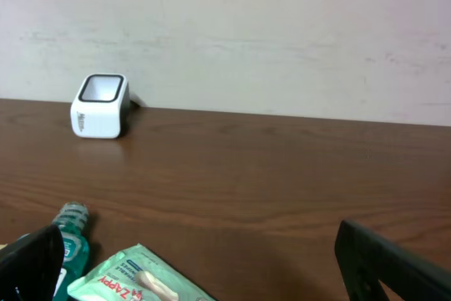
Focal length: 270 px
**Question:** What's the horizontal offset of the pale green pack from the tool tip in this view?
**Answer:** left 6.9 cm

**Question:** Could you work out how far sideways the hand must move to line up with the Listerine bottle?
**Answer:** left 13.1 cm

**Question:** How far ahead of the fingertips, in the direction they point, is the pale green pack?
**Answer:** 7.9 cm

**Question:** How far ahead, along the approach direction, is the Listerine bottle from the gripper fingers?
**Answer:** 15.1 cm

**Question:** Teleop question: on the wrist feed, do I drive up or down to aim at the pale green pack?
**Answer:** down

